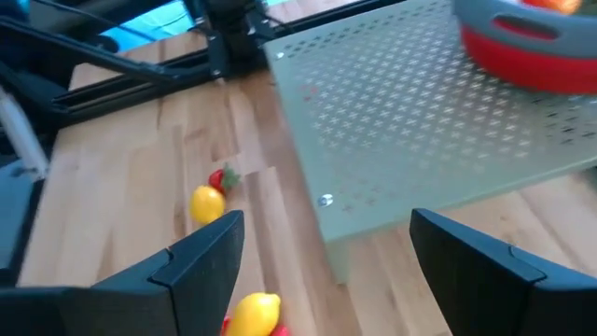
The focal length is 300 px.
Question: Mirror the photo across its vertical centre line. From the perforated metal platform, which way is the yellow fruit near (256,315) now, left or right?
Answer: right

Question: To line the yellow fruit near (256,315) up horizontally with the perforated metal platform in the image, which way should it slide, left or right?
Answer: right

Question: In pixel coordinates with the origin at the top-left and y increasing downward, which has the smaller y value: the yellow fruit near (256,315) or the perforated metal platform?
Answer: the perforated metal platform

Question: Does the red bowl near (539,71) come before or after the image centre in a right-to-left scan?
Answer: before

